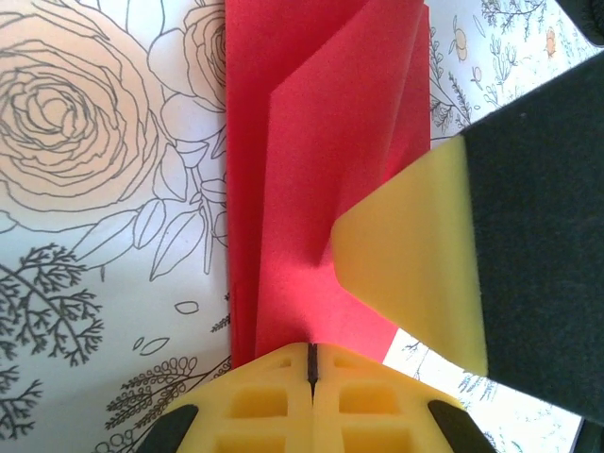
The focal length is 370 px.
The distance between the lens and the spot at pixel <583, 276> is 1.8 inches.
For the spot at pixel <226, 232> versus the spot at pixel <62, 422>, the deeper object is the spot at pixel <226, 232>.
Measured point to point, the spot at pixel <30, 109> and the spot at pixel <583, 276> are 3.5 inches apart.
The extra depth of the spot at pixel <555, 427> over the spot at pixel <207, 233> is 6.8 inches.
